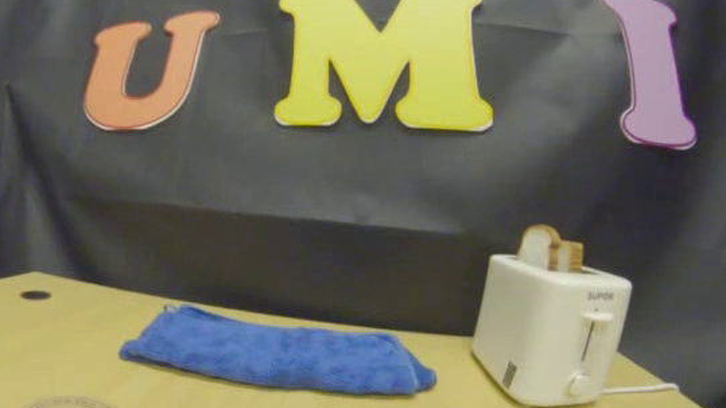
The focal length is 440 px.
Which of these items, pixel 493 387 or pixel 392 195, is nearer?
pixel 493 387

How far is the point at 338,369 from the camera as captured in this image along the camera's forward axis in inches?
16.66

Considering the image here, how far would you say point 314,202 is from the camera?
0.670m

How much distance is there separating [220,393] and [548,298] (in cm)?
34.8

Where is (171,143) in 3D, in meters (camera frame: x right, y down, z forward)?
(-0.346, -0.134, 0.727)

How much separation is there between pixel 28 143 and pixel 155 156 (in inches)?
15.27

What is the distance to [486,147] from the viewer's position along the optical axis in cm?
62.3

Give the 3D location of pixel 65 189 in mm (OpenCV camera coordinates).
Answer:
(-620, -50, 746)

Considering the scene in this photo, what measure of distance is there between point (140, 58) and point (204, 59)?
16.6 cm

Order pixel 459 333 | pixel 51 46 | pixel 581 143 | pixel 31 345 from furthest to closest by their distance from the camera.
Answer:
pixel 51 46 → pixel 459 333 → pixel 581 143 → pixel 31 345

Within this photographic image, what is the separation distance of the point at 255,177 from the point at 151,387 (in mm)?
433

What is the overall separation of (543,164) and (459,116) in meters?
0.150

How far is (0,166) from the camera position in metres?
0.758

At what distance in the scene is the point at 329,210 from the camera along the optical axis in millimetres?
664

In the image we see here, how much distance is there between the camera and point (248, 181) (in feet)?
2.274

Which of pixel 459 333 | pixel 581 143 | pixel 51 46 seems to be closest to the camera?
pixel 581 143

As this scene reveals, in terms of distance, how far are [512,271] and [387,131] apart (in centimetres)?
30.8

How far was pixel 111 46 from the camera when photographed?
0.786 meters

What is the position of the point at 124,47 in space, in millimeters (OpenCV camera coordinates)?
(-494, -411, 779)

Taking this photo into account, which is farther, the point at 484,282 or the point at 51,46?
the point at 51,46

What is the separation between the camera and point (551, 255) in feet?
1.581

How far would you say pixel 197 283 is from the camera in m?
0.695

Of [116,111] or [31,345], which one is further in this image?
[116,111]
